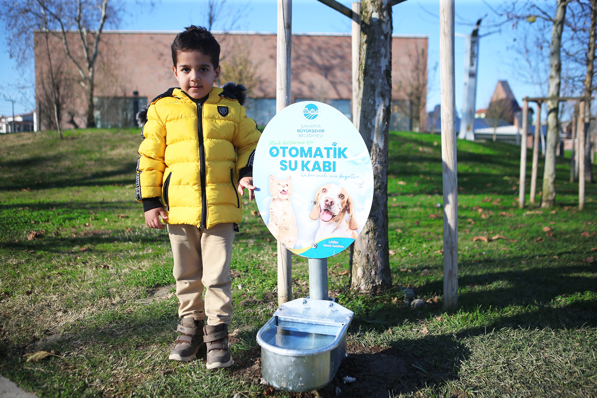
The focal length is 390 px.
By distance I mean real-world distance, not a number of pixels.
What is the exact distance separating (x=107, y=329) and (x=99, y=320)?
18 centimetres

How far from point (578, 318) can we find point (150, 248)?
443cm

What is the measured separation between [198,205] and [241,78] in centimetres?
1936

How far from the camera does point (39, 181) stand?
32.4 feet

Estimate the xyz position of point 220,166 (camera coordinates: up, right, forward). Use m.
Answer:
(0.21, -0.50, 2.46)

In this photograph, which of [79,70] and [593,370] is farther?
[79,70]

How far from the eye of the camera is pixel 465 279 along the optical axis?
13.4ft

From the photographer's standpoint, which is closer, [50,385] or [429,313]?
[50,385]

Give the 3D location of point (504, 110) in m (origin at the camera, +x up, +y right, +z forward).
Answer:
(7.58, 17.72, 33.34)

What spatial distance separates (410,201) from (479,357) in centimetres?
651

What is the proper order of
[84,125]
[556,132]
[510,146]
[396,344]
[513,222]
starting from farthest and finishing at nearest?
[84,125] > [510,146] > [556,132] > [513,222] > [396,344]

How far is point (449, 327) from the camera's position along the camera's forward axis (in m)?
2.98

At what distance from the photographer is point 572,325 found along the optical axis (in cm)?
301

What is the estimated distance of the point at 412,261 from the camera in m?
4.65

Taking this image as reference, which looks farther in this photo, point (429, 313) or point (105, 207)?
point (105, 207)

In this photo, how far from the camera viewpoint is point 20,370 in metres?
2.32

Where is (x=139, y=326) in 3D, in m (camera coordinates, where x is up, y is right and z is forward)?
(-0.95, -1.19, 2.89)

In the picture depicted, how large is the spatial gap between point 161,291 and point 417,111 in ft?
77.2

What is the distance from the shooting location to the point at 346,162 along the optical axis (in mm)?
2219

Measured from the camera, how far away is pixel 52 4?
52.0 ft

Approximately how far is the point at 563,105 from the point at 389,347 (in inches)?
1013

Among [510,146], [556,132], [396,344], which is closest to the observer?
[396,344]

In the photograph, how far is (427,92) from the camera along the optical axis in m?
24.6
